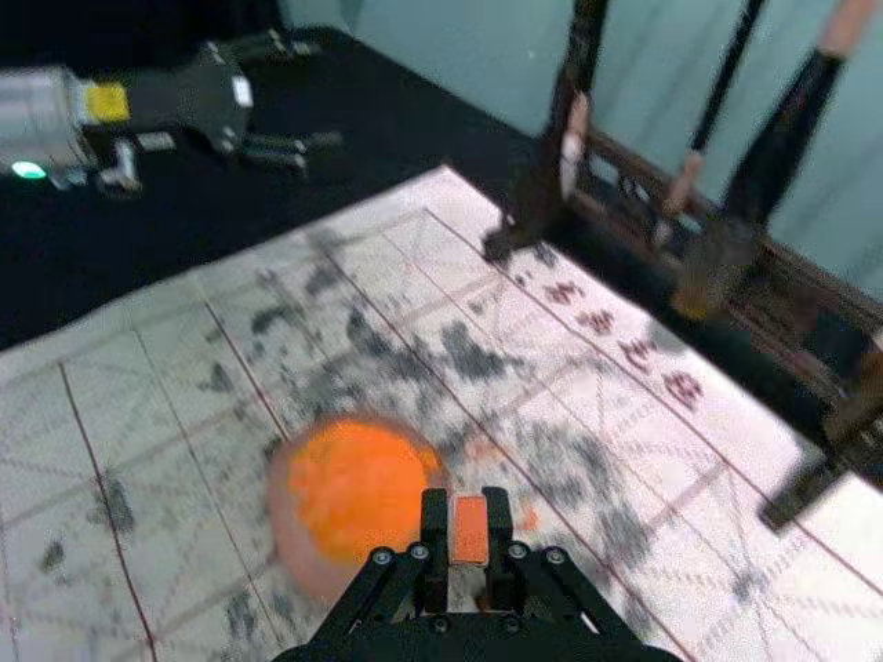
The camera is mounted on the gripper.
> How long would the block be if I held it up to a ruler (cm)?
1.8cm
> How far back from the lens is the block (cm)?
15.0cm
